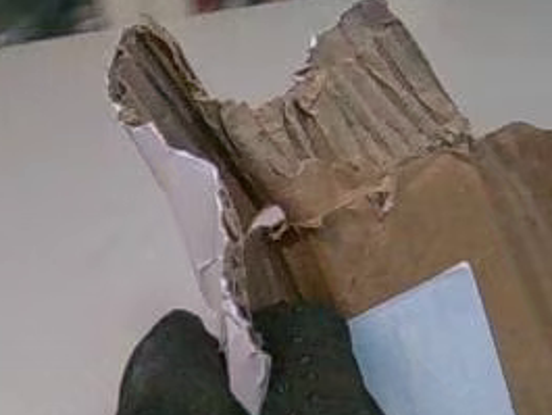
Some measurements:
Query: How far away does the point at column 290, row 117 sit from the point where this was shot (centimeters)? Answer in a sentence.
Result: The point at column 290, row 117 has a depth from the camera of 12.9 centimetres.
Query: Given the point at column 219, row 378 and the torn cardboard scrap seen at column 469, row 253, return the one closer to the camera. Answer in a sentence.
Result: When the point at column 219, row 378 and the torn cardboard scrap seen at column 469, row 253 are compared by distance to the camera, the closer is the point at column 219, row 378.
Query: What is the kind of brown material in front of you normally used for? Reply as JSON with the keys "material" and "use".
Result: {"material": "corrugated cardboard", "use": "making boxes and packaging"}
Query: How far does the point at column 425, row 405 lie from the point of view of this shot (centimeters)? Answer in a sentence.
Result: From the lens, the point at column 425, row 405 is about 11.6 centimetres away.
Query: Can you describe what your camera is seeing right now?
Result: A torn piece of brown cardboard with white patches on it is in front of a pale surface, with dark gripper fingers at the bottom of the view.
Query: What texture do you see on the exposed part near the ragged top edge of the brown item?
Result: Ridged, corrugated texture
